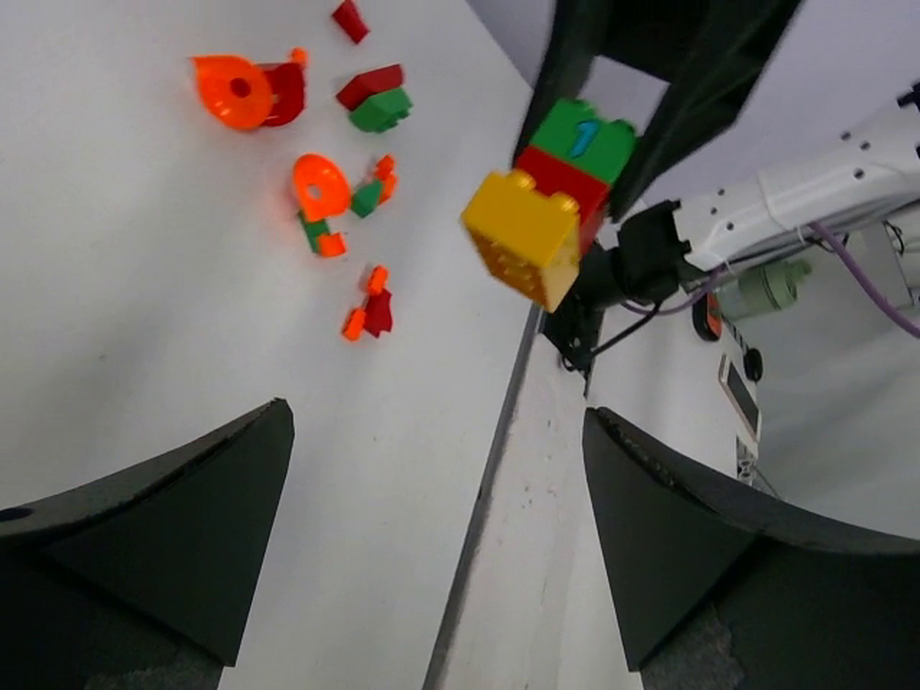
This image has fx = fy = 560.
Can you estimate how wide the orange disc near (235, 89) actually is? Best guess: 1.8 inches.
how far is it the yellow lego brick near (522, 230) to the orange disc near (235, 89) Around 12.0 inches, point to point.
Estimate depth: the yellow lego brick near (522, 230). Estimated at 6.7 inches.
